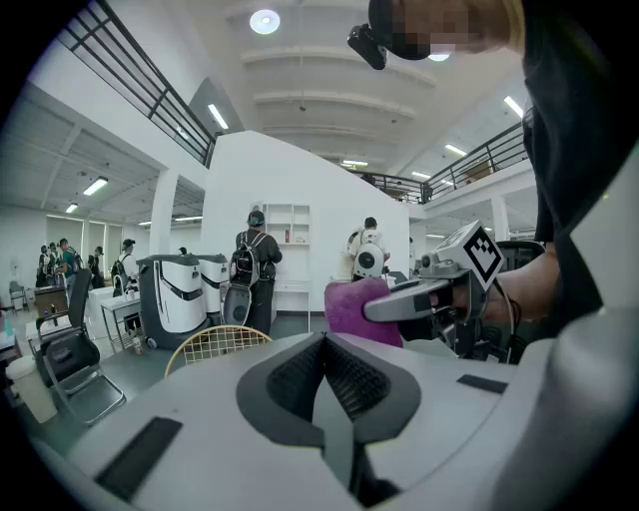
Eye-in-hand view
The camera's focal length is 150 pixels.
more remote of the cloth at (358, 307) and pixel (205, 218) ... Pixel (205, 218).
pixel (200, 192) depth ... 2.48 meters.
pixel (192, 233) camera distance ... 4.07 meters.
